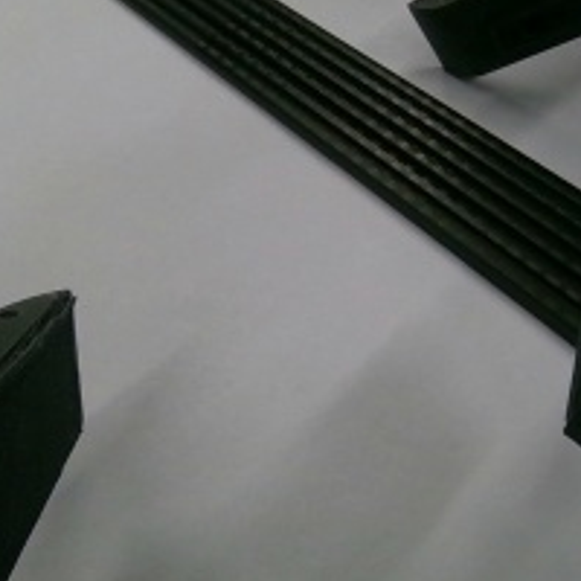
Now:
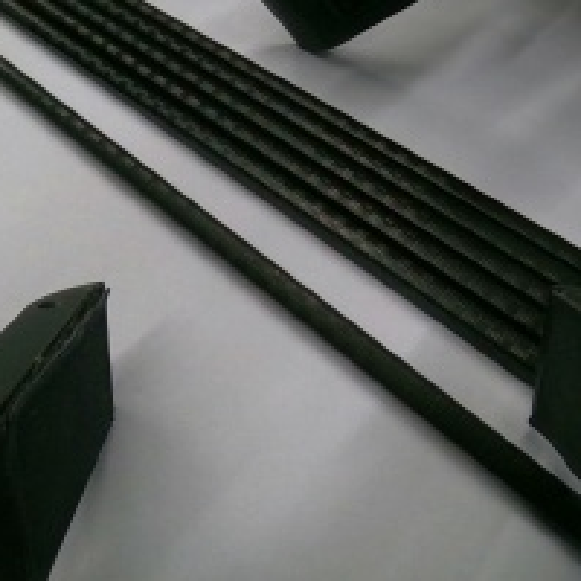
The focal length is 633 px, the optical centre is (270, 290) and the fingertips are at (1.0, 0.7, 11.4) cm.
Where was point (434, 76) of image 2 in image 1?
[566, 105]
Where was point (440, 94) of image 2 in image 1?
[572, 121]
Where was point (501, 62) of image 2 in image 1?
out of view
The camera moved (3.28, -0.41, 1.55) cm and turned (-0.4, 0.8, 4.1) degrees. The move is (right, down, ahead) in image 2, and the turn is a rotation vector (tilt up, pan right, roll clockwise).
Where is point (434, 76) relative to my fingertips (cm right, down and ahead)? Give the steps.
In image 1: (566, 105)
Lens distortion: small
With the camera's turn undone = (566, 105) rotated by (0.4, -0.8, -4.1) degrees = (542, 81)
Parallax in x = 542 - 434 = 108 px
Pixels from centre = 542 - 270 = 272 px
Depth = (focal length · move right - pixels from centre · move ahead) / parallax = (633 · 3.28 - 272 · 1.55) / 108 = (2076.24 - 421.6) / 108 = 1654.64 / 108 = 15.3 cm
Right of the camera = (x - centre x) · depth / focal length = (434 - 270) · 15.3 / 633 = 4.0 cm
Down from the camera = (y - centre y) · depth / focal length = (76 - 290) · 15.3 / 633 = -5.2 cm
From the fingertips = (right, down, depth) - fingertips = (4.0, -5.2, 15.3) - (1.0, 0.7, 11.4) = (3.0, -5.9, 3.9) cm
Between the fingers? no
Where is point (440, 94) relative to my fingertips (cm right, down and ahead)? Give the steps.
In image 1: (572, 121)
Lens distortion: small
With the camera's turn undone = (572, 121) rotated by (0.4, -0.8, -4.1) degrees = (549, 97)
Parallax in x = 549 - 440 = 109 px
Pixels from centre = 549 - 270 = 279 px
Depth = (focal length · move right - pixels from centre · move ahead) / parallax = (633 · 3.28 - 279 · 1.55) / 109 = (2076.24 - 432.45) / 109 = 1643.79 / 109 = 15.1 cm
Right of the camera = (x - centre x) · depth / focal length = (440 - 270) · 15.1 / 633 = 4.1 cm
Down from the camera = (y - centre y) · depth / focal length = (94 - 290) · 15.1 / 633 = -4.7 cm
From the fingertips = (right, down, depth) - fingertips = (4.1, -4.7, 15.1) - (1.0, 0.7, 11.4) = (3.1, -5.4, 3.7) cm
Between the fingers? no
